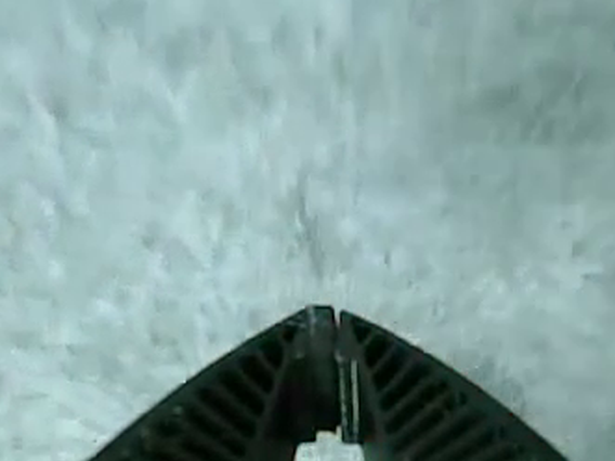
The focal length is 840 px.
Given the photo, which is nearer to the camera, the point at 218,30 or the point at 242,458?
the point at 242,458

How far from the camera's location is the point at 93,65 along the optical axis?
0.156 m

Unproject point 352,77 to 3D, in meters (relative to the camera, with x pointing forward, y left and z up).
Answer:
(0.151, -0.008, 0.028)

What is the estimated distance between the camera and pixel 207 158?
0.520 ft

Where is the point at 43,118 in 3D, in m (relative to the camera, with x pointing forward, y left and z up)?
(0.160, 0.048, 0.021)

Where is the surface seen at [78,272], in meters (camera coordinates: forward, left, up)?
(0.168, 0.044, -0.008)

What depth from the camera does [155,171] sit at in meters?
0.160

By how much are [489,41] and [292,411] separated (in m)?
0.074

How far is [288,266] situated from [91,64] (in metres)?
0.052

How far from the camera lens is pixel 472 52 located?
0.148m

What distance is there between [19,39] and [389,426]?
0.100 metres

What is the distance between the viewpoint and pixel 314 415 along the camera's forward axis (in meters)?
0.121

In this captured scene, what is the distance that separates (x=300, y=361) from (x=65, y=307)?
0.230 feet

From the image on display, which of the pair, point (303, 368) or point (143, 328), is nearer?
point (303, 368)

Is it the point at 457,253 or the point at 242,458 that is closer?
the point at 242,458

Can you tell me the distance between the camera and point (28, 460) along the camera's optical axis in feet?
0.594

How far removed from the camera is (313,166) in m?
0.157

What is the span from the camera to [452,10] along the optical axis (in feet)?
0.478

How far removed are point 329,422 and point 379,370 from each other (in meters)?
0.013

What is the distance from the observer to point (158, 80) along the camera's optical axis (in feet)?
0.509

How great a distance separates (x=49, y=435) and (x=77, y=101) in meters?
0.069
